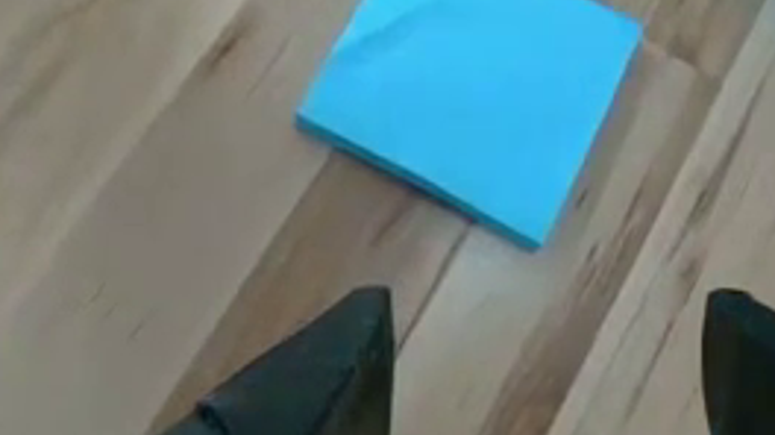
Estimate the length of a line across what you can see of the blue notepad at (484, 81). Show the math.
Physical size: about 7.6 cm
Edges: (356, 14), (593, 138)
Size in pixels = sqrt((593 - 356)^2 + (138 - 14)^2) = 267 px
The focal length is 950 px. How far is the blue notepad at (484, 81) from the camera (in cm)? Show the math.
Depth = focal length * physical size / size in pixels = 950 * 7.6 / 267 = 27.0 cm
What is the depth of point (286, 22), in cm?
27.3
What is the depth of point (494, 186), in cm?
26.3
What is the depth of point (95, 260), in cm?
24.3
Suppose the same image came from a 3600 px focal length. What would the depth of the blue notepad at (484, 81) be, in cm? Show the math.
Depth = focal length * physical size / size in pixels = 3600 * 7.6 / 267 = 102.5 cm
